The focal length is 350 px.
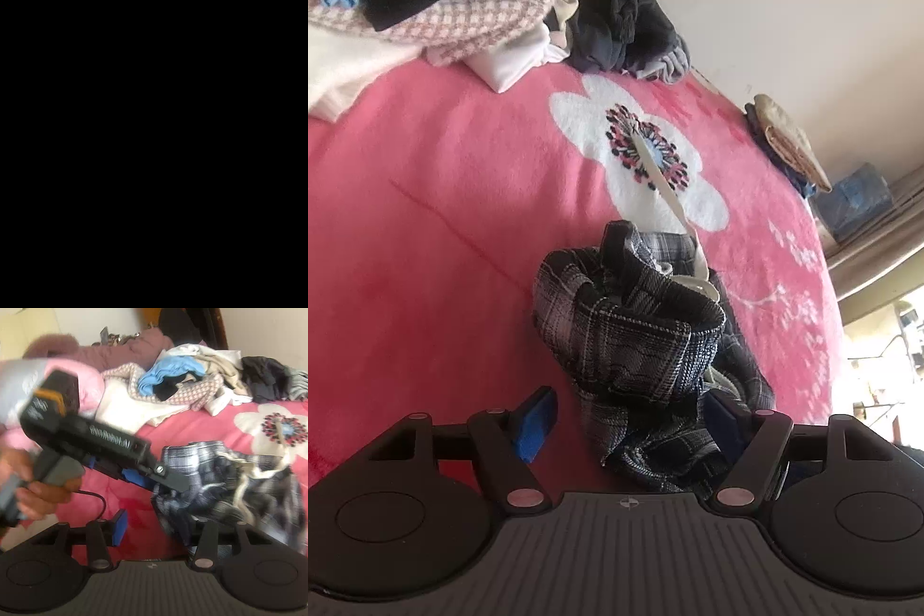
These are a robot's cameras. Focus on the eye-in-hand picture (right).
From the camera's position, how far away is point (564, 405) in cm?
18.3

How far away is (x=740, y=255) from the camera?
38.8cm

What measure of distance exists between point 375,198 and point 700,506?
206 mm

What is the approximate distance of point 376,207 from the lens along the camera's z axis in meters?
0.158

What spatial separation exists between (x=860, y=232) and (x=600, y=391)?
71.42 inches

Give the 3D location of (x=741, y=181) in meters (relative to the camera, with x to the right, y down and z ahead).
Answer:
(0.193, -0.197, 0.505)

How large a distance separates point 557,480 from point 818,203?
1.822 m

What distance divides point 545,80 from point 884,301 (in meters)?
1.962

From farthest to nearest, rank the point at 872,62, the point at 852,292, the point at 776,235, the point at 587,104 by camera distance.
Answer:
1. the point at 852,292
2. the point at 872,62
3. the point at 776,235
4. the point at 587,104

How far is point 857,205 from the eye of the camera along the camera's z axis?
1.353 m

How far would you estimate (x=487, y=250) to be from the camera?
0.636 ft

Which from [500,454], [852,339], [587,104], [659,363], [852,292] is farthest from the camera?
[852,339]

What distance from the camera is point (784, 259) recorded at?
0.464 metres

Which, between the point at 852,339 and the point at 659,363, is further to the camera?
the point at 852,339

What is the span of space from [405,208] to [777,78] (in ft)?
5.482

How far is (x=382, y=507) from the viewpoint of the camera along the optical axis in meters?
0.051

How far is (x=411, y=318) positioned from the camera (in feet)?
0.498

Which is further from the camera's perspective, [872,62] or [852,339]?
[852,339]

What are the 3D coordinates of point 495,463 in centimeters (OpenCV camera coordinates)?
(-2.8, 3.6, 7.4)

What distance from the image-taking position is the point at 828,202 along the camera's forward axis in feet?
4.835

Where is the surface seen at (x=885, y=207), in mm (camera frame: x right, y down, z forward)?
(1284, -493, 1295)

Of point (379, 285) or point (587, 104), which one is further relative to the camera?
point (587, 104)

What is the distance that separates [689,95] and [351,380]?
687 mm
